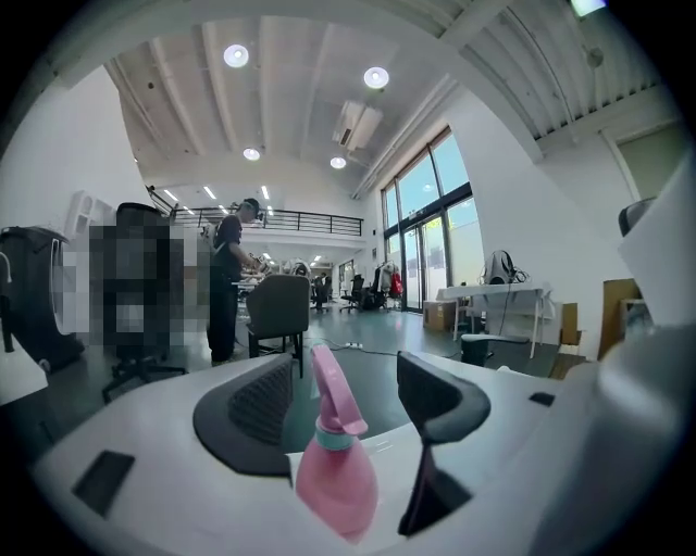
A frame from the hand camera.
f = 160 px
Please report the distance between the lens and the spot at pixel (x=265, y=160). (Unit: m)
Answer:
5.14 meters
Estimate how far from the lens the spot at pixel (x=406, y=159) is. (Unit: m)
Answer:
3.93 meters
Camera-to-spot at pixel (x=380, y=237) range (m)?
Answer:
5.49 meters
